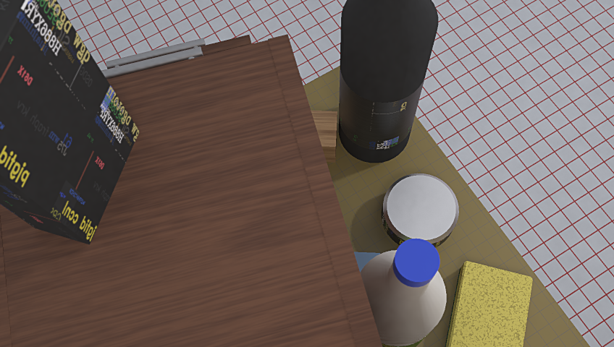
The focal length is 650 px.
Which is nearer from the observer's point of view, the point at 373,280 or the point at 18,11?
the point at 18,11

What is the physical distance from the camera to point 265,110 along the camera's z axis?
46.3 cm

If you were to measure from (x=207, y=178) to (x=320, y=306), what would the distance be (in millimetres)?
117

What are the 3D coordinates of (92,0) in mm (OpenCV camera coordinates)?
(-644, -520, 1951)

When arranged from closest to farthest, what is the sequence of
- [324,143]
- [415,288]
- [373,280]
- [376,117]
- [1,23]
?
[1,23] → [415,288] → [373,280] → [376,117] → [324,143]

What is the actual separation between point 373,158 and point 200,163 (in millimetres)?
360

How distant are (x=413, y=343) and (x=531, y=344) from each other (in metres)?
0.22

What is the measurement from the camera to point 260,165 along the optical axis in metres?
0.45

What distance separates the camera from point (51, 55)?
1.079 feet

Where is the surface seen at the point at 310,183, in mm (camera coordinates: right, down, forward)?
(3, 7, 441)

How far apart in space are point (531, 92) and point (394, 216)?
1.21 m

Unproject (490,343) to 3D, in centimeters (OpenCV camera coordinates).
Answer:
(19.1, 17.6, 67.5)

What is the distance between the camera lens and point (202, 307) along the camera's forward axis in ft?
1.35

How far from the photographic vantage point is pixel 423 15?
558 millimetres

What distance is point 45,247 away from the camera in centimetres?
43.1

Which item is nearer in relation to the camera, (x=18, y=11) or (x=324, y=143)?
(x=18, y=11)

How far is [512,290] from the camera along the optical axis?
695 millimetres

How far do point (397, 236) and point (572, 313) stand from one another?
3.371 ft

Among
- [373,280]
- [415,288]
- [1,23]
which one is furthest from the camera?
[373,280]

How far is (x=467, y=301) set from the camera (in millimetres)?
692

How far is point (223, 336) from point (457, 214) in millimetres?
393

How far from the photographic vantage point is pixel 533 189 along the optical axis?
5.507 feet

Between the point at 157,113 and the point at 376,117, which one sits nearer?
the point at 157,113
